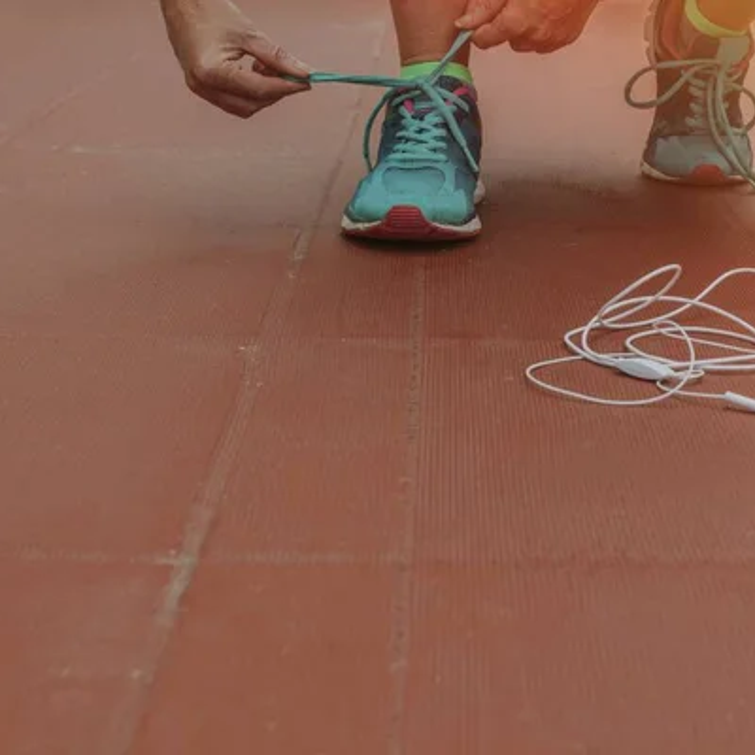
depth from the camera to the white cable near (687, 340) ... 1.14 meters.
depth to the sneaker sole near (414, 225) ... 1.31 meters.
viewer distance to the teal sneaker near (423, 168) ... 1.34 meters.
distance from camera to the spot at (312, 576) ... 0.92 meters.
